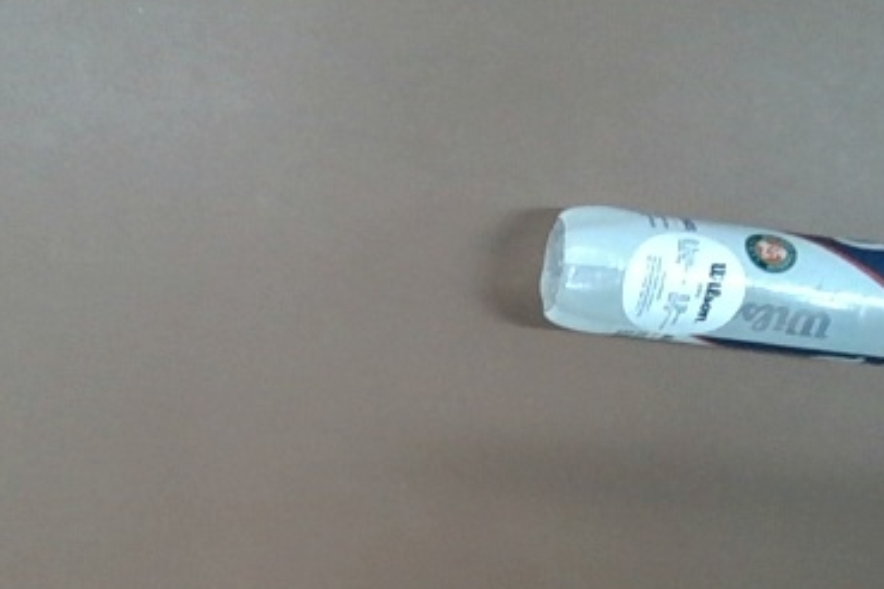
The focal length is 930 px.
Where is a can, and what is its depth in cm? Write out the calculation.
Position in the image: (624, 274)
Endpoints: (732, 346), (748, 227)
Size in the image = √((748 - 732)² + (346 - 227)²) = 120 px
Actual size ≈ 6.9 cm
Depth = focal length · actual size / size in the image = 930 · 6.9 / 120 = 53.5 cm
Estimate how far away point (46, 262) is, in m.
0.611
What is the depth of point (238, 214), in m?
0.599
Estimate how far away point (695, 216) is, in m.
0.591
